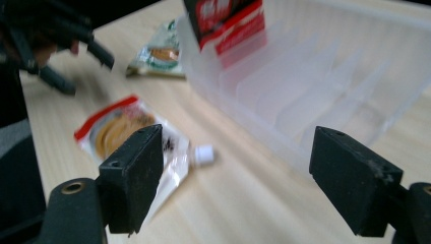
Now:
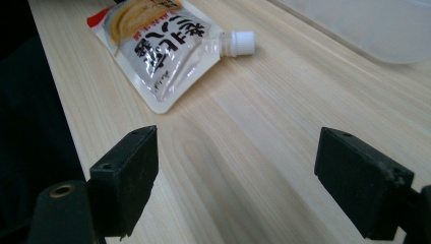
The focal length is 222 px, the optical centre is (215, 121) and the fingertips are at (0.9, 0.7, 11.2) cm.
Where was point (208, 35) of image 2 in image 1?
[178, 147]
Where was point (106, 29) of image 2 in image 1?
[91, 144]
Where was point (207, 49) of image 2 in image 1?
[177, 163]
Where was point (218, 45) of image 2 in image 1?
[186, 157]
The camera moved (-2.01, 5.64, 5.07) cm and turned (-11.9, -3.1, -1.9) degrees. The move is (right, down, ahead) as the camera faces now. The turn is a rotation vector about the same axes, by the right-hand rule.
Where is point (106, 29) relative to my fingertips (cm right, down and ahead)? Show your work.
Match in image 1: (91, 144)
Lens distortion: small
Corrected for the turn = (91, 144) rotated by (11.9, 3.1, 1.9) degrees = (106, 94)
Shift in y = 94 - 29 = 65 px
Pixels from centre = 94 - 121 = -27 px
Depth = (focal length * move down - pixels from centre * move ahead) / shift = (222 * 5.64 - (-27) * 5.07) / 65 = (1252.08 - (-136.89)) / 65 = 1388.97 / 65 = 21.4 cm
Right of the camera: about -10.6 cm
Down from the camera: about -9.0 cm
Offset = (right, down, depth) - fingertips = (-10.6, -9.0, 21.4) - (0.9, 0.7, 11.2) = (-11.5, -9.7, 10.2) cm
Would closing now pinch that exact spot? no
